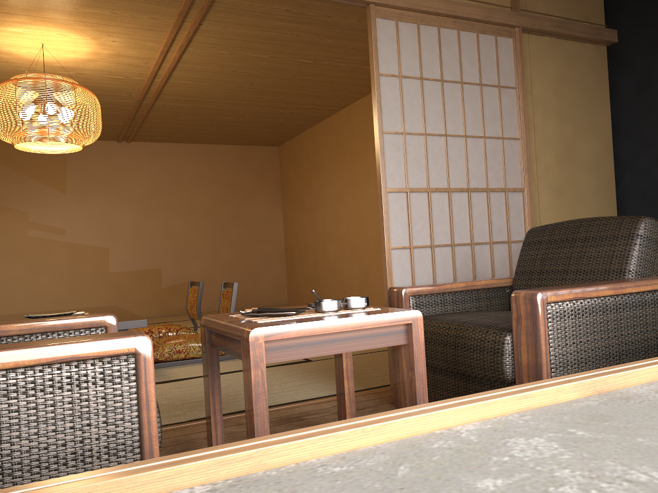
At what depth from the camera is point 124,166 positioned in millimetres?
7978

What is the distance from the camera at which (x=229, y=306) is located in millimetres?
4233

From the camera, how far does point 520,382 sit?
1813 millimetres

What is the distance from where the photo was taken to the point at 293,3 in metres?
4.05

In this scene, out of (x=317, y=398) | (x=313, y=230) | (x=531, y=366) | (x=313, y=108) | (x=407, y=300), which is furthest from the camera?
(x=313, y=230)

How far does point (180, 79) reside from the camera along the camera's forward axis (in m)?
5.52

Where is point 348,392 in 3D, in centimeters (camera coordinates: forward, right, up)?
(210, 7, -50)

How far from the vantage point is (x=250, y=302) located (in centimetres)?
872

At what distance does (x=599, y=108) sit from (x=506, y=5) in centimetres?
93

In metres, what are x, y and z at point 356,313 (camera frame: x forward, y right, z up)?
(1.68, 0.08, -0.16)

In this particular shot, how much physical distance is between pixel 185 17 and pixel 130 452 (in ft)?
12.2

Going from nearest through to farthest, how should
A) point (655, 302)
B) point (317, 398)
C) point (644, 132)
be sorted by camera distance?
point (655, 302) < point (317, 398) < point (644, 132)

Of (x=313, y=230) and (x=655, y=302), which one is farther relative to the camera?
(x=313, y=230)

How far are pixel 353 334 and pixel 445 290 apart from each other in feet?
3.25

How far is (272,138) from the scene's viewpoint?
330 inches

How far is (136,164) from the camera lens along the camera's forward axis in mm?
8046

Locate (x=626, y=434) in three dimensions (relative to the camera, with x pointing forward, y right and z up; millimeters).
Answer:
(854, 447, -266)

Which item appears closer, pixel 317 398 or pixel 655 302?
pixel 655 302

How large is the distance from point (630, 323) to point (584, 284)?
19cm

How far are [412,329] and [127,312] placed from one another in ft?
10.5

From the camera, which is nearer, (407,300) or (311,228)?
(407,300)

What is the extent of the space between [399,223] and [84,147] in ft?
19.3

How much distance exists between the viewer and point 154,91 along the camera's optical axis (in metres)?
5.79
